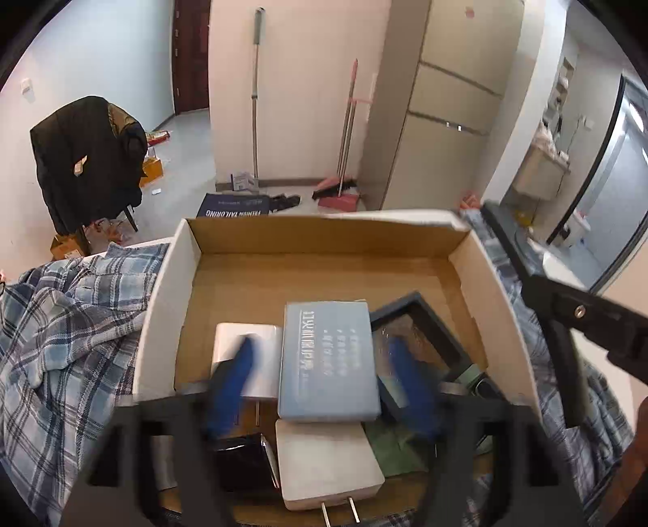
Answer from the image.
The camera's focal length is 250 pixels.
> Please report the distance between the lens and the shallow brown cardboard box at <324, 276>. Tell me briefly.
Close to 7.6 in.
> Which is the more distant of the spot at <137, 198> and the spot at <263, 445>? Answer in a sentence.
The spot at <137, 198>, it's more distant.
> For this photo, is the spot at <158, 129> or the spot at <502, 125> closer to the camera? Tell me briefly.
Looks like the spot at <502, 125>.
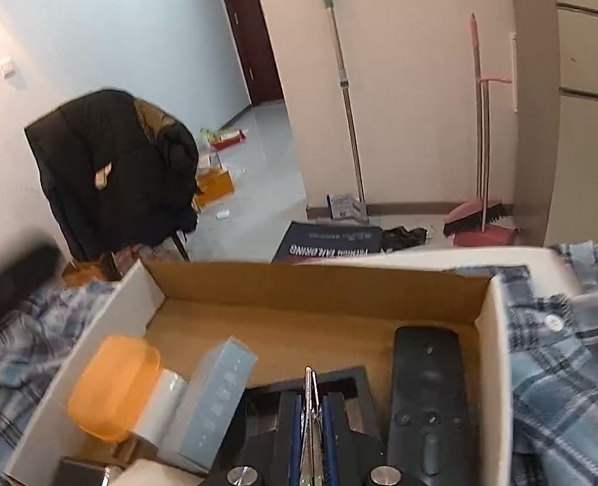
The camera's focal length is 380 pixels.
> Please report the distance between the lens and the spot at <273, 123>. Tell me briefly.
Close to 135.1 in.
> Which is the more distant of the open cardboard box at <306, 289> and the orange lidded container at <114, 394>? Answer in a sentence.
The open cardboard box, it's more distant.
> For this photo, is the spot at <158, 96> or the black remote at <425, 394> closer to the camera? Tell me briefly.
Looks like the black remote at <425, 394>.
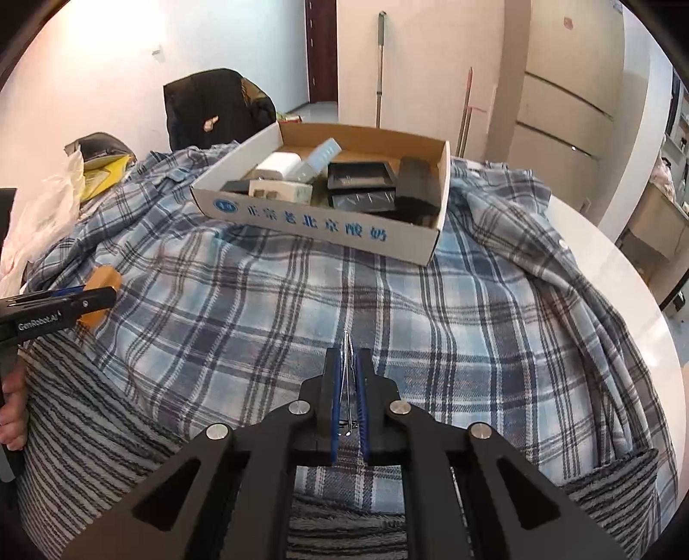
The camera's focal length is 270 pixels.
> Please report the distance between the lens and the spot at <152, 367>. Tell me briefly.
Close to 5.6 in.
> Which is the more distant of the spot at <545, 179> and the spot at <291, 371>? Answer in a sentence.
The spot at <545, 179>, it's more distant.
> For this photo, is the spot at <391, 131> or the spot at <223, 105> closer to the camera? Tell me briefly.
Looks like the spot at <391, 131>.
